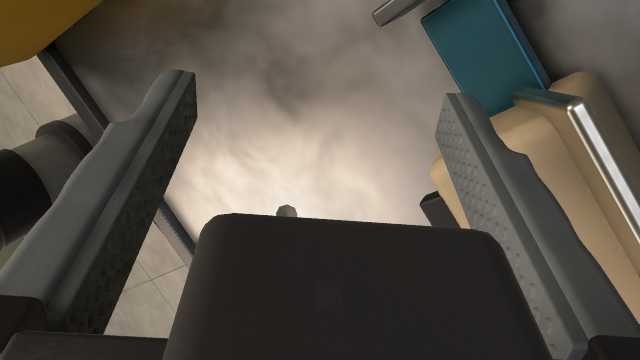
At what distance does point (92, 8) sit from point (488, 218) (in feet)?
1.11

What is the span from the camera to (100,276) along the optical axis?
0.293 feet

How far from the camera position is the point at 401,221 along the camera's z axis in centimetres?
32.1

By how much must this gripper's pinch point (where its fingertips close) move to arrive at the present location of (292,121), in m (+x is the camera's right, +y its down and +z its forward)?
(-0.018, -0.014, 0.163)

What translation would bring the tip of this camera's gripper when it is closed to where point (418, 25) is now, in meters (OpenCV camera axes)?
(0.051, -0.054, 0.089)

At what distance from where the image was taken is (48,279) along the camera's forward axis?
82 mm

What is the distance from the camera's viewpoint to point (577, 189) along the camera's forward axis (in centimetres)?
19.1

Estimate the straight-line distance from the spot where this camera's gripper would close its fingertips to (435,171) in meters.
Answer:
0.08

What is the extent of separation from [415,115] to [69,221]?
216 millimetres

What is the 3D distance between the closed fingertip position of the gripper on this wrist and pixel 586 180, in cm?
10.4

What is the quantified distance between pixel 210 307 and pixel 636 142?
0.799 ft

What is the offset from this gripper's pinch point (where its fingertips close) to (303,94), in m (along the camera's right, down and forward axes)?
(-0.010, -0.029, 0.148)

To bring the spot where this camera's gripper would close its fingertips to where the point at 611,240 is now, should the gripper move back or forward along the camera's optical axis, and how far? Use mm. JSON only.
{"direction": "forward", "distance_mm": 26}

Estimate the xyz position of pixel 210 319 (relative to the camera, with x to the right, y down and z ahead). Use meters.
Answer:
(-0.009, 0.011, 0.039)

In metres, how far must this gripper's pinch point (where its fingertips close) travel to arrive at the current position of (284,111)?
0.17

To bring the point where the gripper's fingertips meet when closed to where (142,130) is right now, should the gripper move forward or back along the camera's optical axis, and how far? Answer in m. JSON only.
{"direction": "back", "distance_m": 0.042}

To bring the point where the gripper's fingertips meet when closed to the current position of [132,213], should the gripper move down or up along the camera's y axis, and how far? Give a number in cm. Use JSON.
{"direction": "down", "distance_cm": 3.2}

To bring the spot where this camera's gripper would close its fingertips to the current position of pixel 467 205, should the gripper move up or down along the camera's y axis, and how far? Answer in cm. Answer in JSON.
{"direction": "down", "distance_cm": 3.2}

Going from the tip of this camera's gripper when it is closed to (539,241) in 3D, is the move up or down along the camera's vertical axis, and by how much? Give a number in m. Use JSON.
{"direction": "down", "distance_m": 0.038}

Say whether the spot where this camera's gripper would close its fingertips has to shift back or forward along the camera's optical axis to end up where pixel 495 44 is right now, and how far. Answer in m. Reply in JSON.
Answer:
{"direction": "forward", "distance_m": 0.054}
